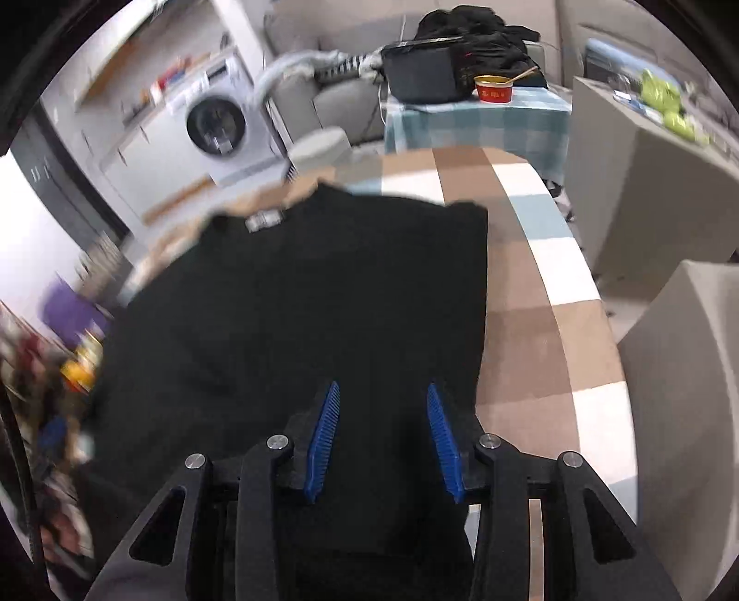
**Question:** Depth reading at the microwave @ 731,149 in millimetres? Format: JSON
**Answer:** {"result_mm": null}

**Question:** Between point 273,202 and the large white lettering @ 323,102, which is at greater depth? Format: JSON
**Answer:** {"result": null}

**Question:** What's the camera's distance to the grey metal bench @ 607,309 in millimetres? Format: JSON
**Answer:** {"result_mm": null}

